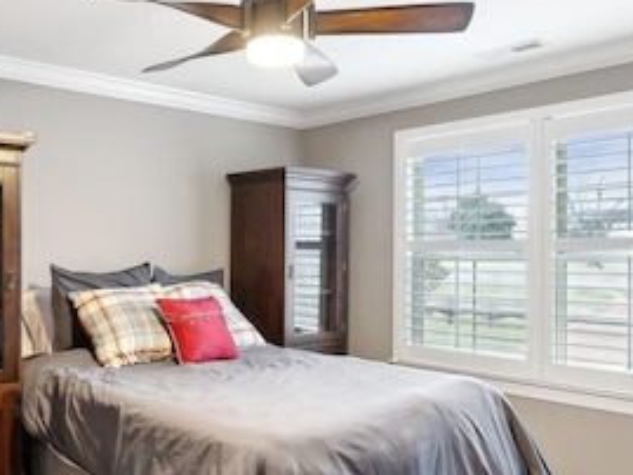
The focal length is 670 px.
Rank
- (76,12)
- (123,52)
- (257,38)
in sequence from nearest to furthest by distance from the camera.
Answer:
(257,38)
(76,12)
(123,52)

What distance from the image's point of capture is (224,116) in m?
4.60

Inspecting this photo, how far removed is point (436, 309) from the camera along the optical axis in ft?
14.3

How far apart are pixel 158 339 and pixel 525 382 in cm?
208

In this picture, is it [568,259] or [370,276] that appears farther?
[370,276]

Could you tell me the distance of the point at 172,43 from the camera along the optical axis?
328 cm

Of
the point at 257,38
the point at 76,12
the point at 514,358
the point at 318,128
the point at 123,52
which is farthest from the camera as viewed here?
the point at 318,128

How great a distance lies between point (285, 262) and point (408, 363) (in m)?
1.04

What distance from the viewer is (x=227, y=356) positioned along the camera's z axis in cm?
334

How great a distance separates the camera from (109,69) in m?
3.67

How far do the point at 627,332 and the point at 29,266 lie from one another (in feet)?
10.3

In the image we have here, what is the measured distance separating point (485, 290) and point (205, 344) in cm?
178

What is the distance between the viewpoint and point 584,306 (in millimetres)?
3776

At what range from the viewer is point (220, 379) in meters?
2.83

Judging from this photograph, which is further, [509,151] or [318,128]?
[318,128]

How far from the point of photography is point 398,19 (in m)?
2.35

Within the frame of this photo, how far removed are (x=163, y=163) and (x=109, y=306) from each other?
4.15 ft

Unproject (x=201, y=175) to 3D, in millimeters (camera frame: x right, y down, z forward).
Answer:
(-800, -418, 4442)

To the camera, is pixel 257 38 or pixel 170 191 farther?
pixel 170 191

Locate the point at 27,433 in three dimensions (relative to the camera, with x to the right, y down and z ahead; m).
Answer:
(-1.40, 0.95, 3.00)

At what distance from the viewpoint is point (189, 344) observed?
3239 millimetres

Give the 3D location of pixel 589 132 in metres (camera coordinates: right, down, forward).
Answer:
(1.38, -0.54, 3.78)

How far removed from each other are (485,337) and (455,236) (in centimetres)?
64
